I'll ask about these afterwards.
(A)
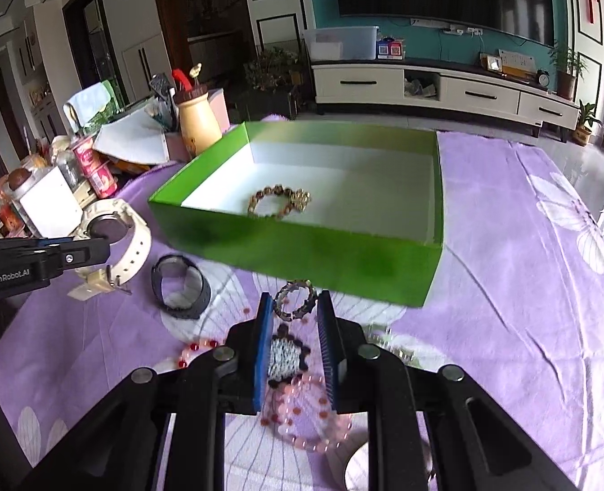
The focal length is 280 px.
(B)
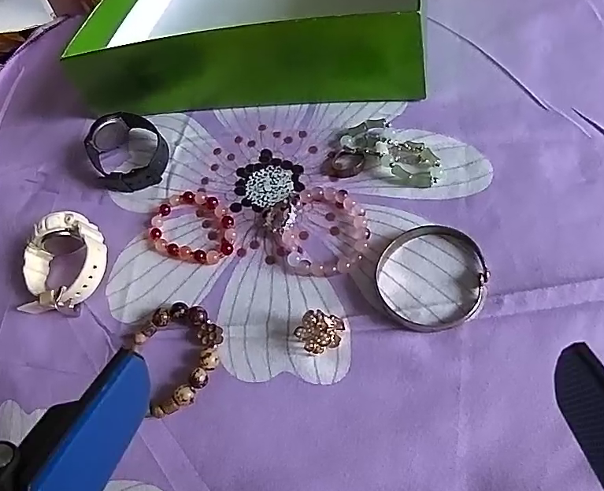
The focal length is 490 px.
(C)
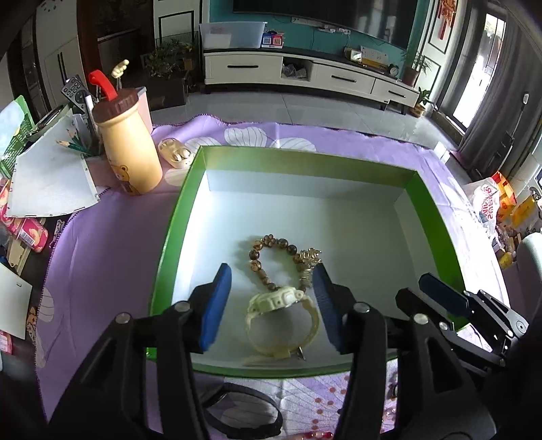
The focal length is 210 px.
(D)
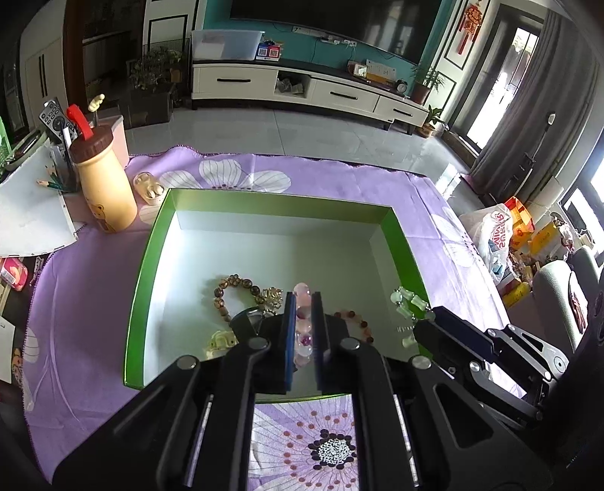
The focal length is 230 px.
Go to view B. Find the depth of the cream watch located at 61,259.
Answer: The range from the camera to the cream watch located at 61,259 is 31.9 centimetres.
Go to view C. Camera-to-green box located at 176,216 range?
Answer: The green box located at 176,216 has a depth from the camera of 15.6 centimetres.
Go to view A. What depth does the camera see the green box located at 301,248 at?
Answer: The green box located at 301,248 has a depth from the camera of 20.9 centimetres.
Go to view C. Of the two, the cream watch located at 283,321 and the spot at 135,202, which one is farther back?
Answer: Of the cream watch located at 283,321 and the spot at 135,202, the one sitting further away is the spot at 135,202.
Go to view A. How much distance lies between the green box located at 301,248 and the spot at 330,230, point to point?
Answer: In the real scene, the green box located at 301,248 and the spot at 330,230 are separated by 3.3 centimetres, point to point.
